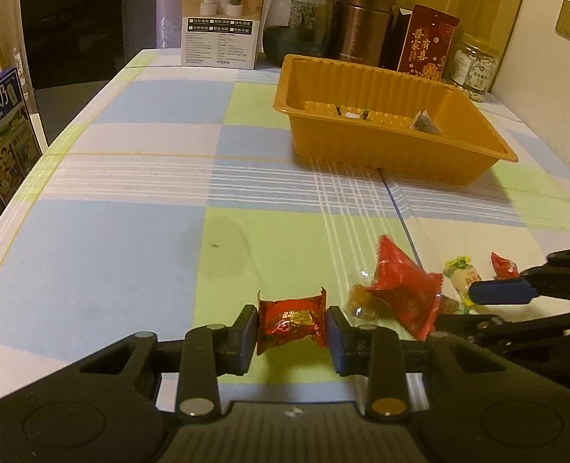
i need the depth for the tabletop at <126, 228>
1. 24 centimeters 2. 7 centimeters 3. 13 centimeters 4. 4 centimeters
1
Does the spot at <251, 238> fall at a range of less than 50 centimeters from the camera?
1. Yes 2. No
1
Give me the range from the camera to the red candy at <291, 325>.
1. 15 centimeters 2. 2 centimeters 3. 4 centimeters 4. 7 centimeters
1
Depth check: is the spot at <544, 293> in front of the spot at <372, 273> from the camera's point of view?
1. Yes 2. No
1
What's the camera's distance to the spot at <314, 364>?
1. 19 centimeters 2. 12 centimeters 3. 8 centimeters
1
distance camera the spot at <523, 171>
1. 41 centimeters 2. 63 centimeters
1
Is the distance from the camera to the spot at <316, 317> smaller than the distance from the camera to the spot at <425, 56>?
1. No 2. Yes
2
